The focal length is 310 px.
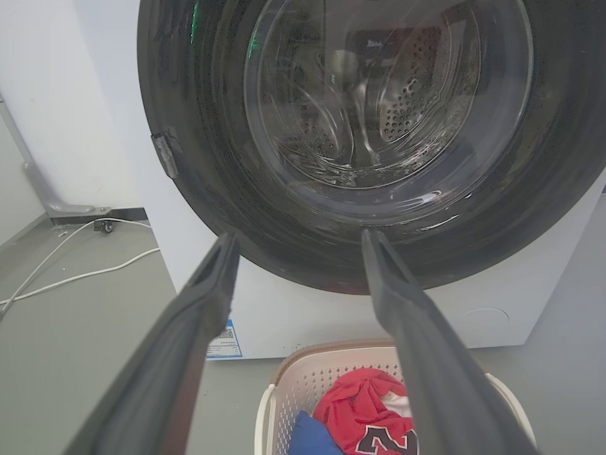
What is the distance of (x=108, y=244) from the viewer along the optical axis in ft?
3.331

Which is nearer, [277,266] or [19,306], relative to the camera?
[277,266]

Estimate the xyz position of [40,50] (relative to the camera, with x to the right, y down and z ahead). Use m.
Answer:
(-0.714, -0.480, 0.813)

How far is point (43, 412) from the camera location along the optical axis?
1.874 ft

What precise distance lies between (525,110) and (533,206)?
109 mm

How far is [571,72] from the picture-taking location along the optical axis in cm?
27.2

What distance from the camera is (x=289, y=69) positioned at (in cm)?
34.3

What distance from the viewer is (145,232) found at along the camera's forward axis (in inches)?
41.58

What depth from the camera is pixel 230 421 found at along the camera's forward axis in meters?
0.526

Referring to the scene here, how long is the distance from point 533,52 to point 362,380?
0.464 m

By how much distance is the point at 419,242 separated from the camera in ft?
1.264

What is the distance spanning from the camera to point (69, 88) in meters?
0.871

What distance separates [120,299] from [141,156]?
1.919 feet

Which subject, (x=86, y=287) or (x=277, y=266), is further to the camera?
(x=86, y=287)

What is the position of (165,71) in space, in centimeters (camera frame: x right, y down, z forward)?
(-12.9, -14.6, 28.7)

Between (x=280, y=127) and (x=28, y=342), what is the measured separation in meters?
0.795

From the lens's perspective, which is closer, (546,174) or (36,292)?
(546,174)

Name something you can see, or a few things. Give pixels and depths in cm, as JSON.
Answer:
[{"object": "washing machine door", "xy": [576, 127], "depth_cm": 29.3}]
